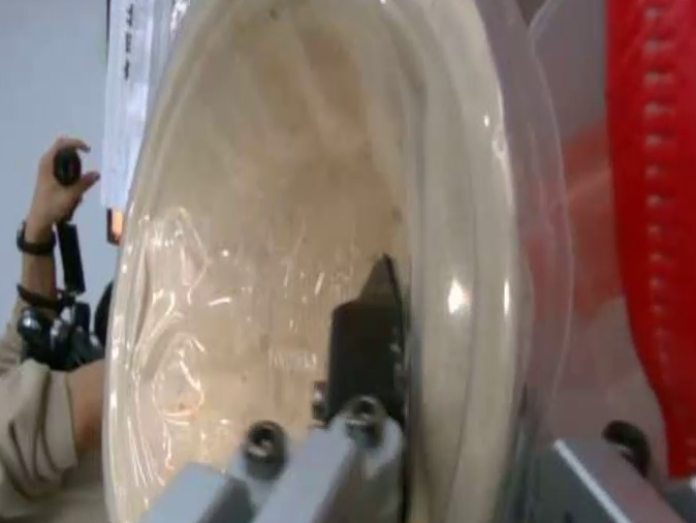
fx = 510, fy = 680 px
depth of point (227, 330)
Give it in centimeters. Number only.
19.0
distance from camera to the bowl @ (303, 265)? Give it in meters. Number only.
0.181
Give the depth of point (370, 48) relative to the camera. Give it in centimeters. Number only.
13.3
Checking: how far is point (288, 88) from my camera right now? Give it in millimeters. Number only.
171
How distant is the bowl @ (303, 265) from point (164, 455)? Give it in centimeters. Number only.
7.1
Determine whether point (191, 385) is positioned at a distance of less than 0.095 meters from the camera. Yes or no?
no
